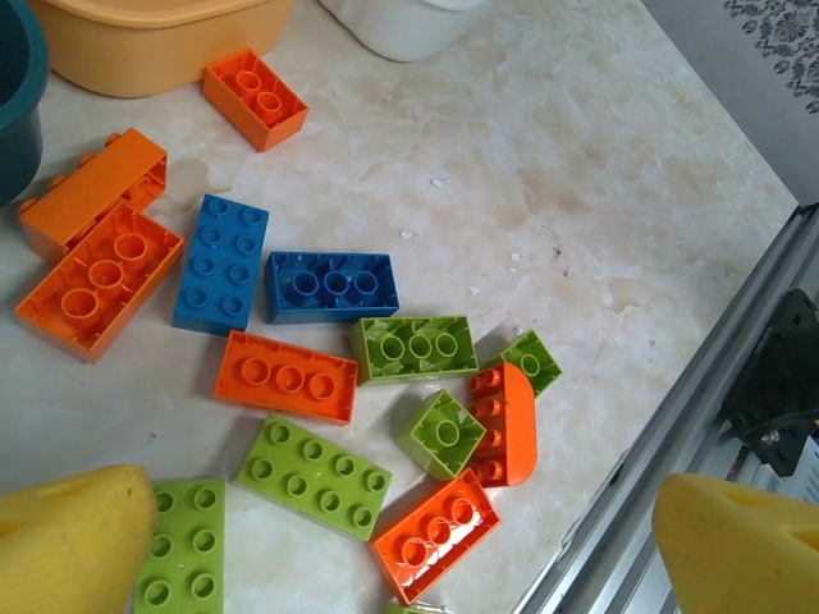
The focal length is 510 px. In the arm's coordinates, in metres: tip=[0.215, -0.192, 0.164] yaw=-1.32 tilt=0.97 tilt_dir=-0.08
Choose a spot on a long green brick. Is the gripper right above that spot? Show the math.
Long green brick: pixel (314, 475)
Where the gripper would land: (253, 524)
Error right in the image ≈ 0.021 m
Error up in the image ≈ 0.020 m
Image right, in the arm's axes = (cos(yaw), sin(yaw)) = (cos(-1.32), sin(-1.32)) = (0.248, -0.969)
Image up, in the arm's axes = (-sin(yaw), cos(yaw)) = (0.969, 0.248)
Move = error right × image right + error up × image up = 0.021 × (0.248, -0.969) + 0.020 × (0.969, 0.248) = (0.025, -0.015) m
Goal = tip + move = (0.215, -0.192) + (0.025, -0.015) = (0.240, -0.207) m
Length of the move = √(0.025² + (-0.015)²) = 0.029 m
Lined up (within 0.02 m)? 0.029 ≥ 0.02, so no
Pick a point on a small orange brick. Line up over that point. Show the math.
Small orange brick: pixel (257, 99)
Where the gripper would land: (253, 524)
Error right in the image ≈ -0.031 m
Error up in the image ≈ 0.210 m
Image right, in the arm's axes = (cos(yaw), sin(yaw)) = (cos(-1.32), sin(-1.32)) = (0.248, -0.969)
Image up, in the arm's axes = (-sin(yaw), cos(yaw)) = (0.969, 0.248)
Move = error right × image right + error up × image up = -0.031 × (0.248, -0.969) + 0.210 × (0.969, 0.248) = (0.196, 0.082) m
Goal = tip + move = (0.215, -0.192) + (0.196, 0.082) = (0.411, -0.110) m
Length of the move = √(0.196² + 0.082²) = 0.212 m
Lined up before moving (within 0.02 m)? 0.212 ≥ 0.02, so no
